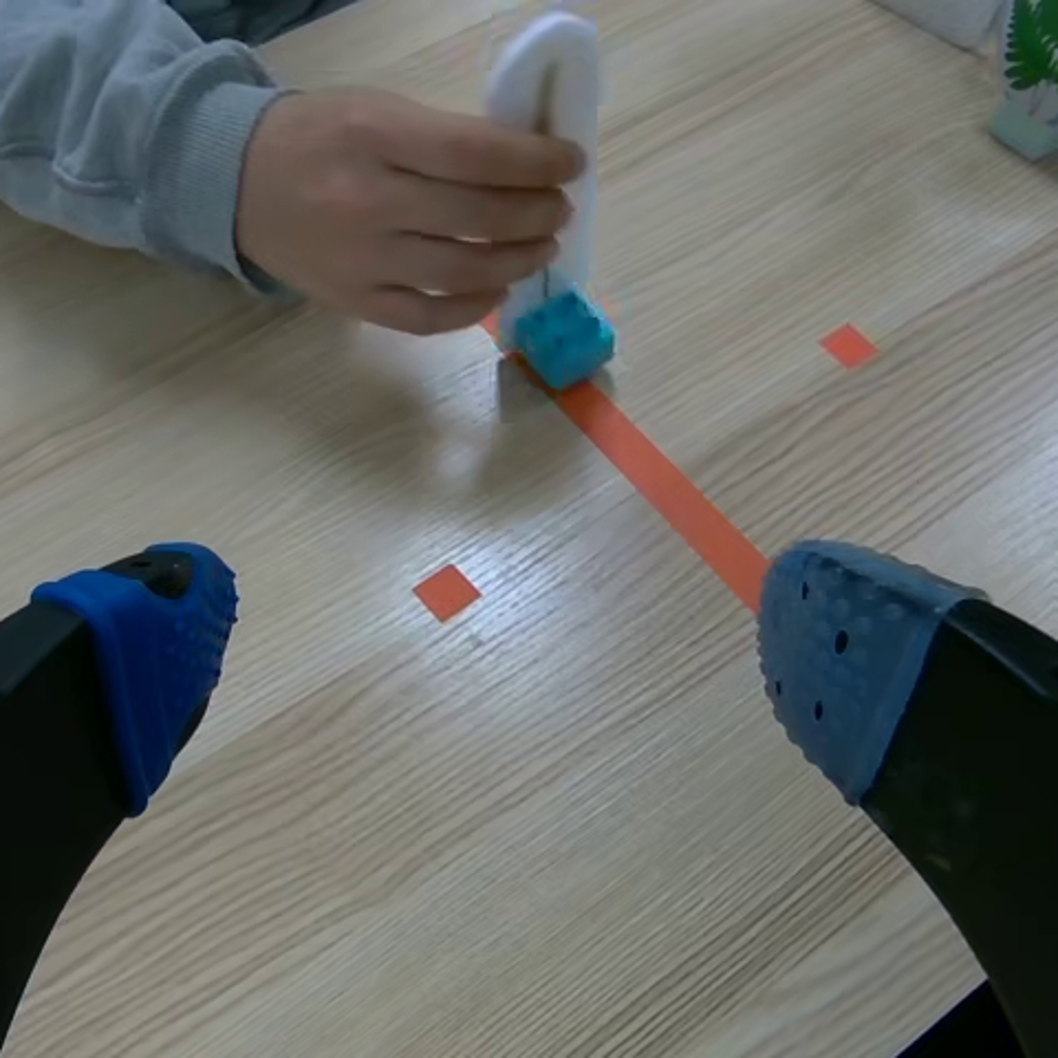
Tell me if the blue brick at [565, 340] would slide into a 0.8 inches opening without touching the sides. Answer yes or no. No.
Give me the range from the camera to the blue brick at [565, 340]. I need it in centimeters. 37.4 centimeters.
